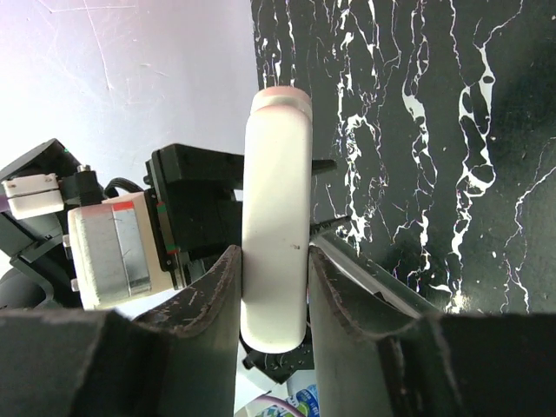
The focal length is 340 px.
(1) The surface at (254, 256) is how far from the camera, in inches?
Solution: 5.6
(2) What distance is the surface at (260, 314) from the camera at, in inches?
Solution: 5.6
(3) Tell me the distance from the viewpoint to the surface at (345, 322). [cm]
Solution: 7.5
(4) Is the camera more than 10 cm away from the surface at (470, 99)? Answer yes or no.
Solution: Yes.
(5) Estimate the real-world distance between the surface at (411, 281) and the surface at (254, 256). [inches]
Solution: 9.6
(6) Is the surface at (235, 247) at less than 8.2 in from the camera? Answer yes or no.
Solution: Yes.
